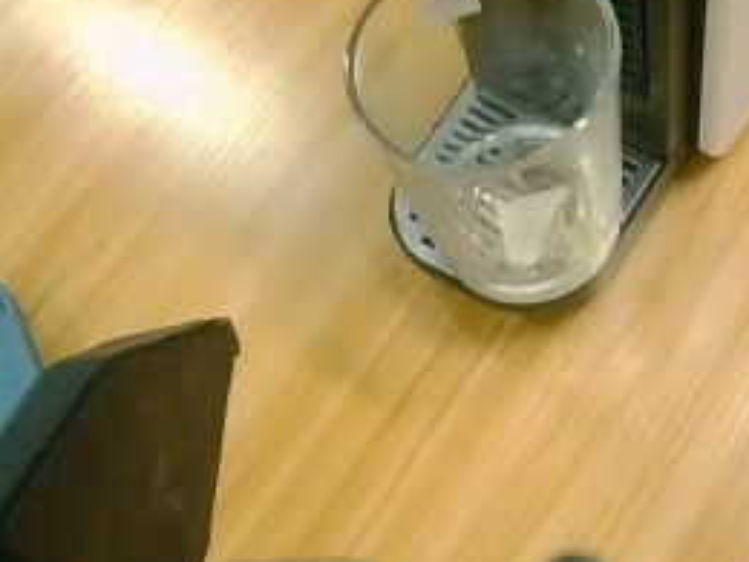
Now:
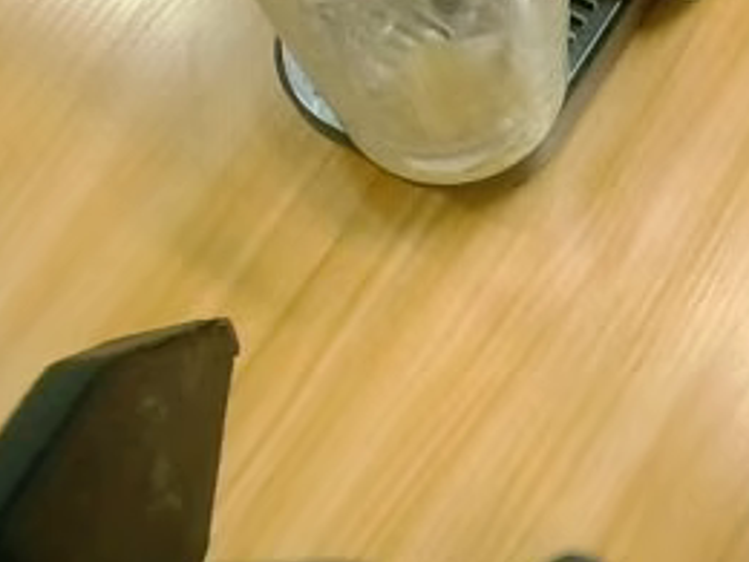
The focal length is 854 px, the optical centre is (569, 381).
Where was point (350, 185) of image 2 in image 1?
[445, 309]
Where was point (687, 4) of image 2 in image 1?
[713, 161]
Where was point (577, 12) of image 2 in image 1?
[626, 172]
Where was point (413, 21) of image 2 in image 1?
[497, 180]
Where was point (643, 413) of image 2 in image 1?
[689, 491]
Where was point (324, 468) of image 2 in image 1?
[423, 540]
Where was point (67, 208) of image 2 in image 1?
hidden
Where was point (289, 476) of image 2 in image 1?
[395, 548]
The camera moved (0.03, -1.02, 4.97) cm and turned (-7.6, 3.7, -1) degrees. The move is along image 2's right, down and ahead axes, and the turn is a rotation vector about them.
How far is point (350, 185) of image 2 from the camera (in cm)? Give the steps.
Same point in image 1: (445, 309)
Lens distortion: small
Corrected for the turn = (445, 309) rotated by (7.6, -3.7, 1) degrees = (387, 189)
Disparity in x = 387 - 350 = 37 px
Pixels from centre = 387 - 569 = -182 px
Depth = (focal length * move right - pixels from centre * move ahead) / disparity = (854 * 0.03 - (-182) * 4.97) / 37 = (25.62 - (-904.54)) / 37 = 930.16 / 37 = 25.1 cm
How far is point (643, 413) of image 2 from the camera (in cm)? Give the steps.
Same point in image 1: (689, 491)
Lens distortion: small
Corrected for the turn = (689, 491) rotated by (7.6, -3.7, 1) degrees = (631, 378)
Disparity in y = 378 - 413 = -35 px
Pixels from centre = 378 - 381 = -3 px
Depth = (focal length * move down - pixels from centre * move ahead) / disparity = (854 * (-1.02) - (-3) * 4.97) / (-35) = (-871.08 - (-14.91)) / (-35) = -856.17 / (-35) = 24.5 cm
